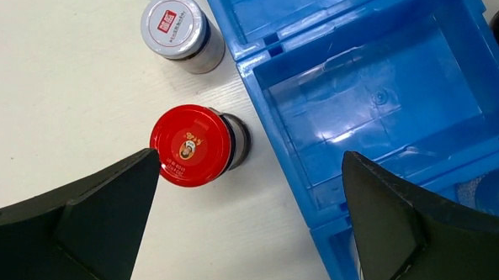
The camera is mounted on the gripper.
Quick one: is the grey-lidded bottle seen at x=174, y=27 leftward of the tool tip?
yes
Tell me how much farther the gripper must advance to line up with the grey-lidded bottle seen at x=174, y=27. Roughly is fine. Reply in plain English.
The fingertips would draw even with the grey-lidded bottle seen at x=174, y=27 after a forward move of 7 inches.
